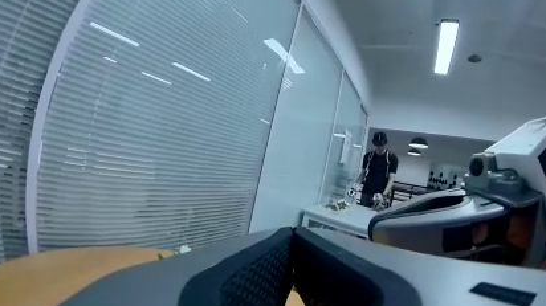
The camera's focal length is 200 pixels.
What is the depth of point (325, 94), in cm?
209.8
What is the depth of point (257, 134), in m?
1.276
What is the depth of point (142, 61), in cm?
65.2
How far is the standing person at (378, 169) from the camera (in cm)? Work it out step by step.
Physical span ≈ 50.2 cm
Endpoints: (362, 166), (396, 174)
Span in the image = sqrt((396 - 362)^2 + (174 - 166)^2) = 35 px
Distance = focal length * physical span / span in the image = 200 * 50.2 / 35 = 286.9 cm
